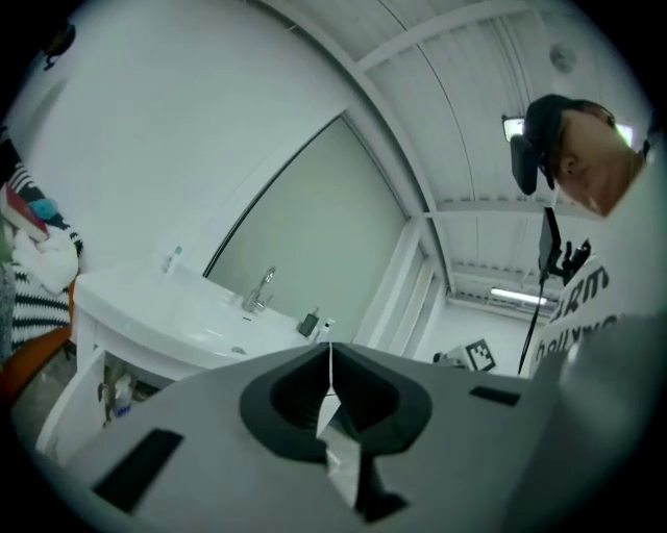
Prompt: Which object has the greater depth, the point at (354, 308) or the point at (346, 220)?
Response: The point at (354, 308).

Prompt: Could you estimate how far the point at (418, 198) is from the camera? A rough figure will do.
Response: 1.8 m.

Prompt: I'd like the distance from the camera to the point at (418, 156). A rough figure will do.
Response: 1.4 m.

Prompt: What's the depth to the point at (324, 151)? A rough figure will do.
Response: 1.1 m.

